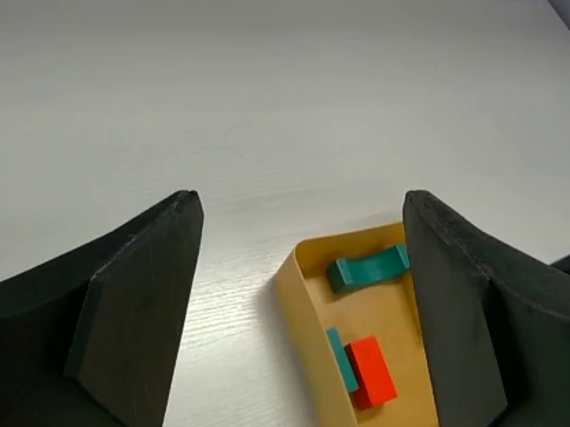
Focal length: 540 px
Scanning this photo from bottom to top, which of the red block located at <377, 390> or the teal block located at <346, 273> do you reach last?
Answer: the teal block
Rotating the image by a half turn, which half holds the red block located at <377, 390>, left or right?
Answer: left
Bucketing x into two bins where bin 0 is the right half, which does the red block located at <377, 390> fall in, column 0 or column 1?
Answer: column 0
